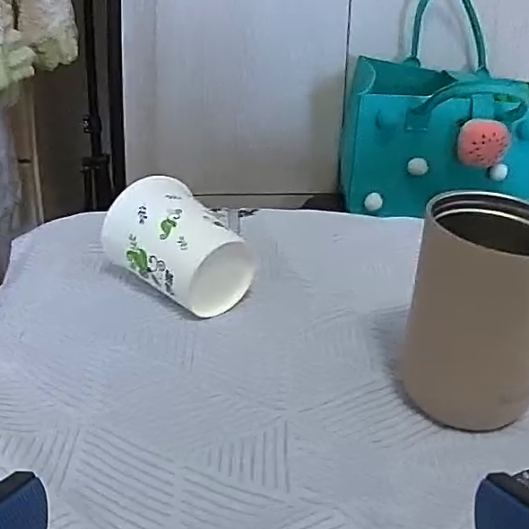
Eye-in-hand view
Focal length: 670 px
Prompt: Does the white paper cup at (158,231) need to move down or up in the image so that it reaches the teal bag at (407,114)?
Response: Up

Prompt: In the picture, would the white paper cup at (158,231) be moved right or left to get to the teal bag at (407,114)?
Response: Right

Prompt: Fingers open to 120 mm. Is the white paper cup at (158,231) narrow enough for them?
Response: Yes

Prompt: The white paper cup at (158,231) stays where it is. Does the beige tumbler at (497,260) need to be moved left or right to reach it?
Response: Left

Prompt: In camera depth, does carrying the teal bag at (407,114) to the beige tumbler at (497,260) take it farther from the lens or closer to the lens?
Response: Closer

Prompt: Compared with the white paper cup at (158,231), is the teal bag at (407,114) closer to the camera or farther from it?
Response: Farther

Prompt: Compared to the beige tumbler at (497,260), which way vertically is the teal bag at (407,114) in the image, down or up?
Response: Up

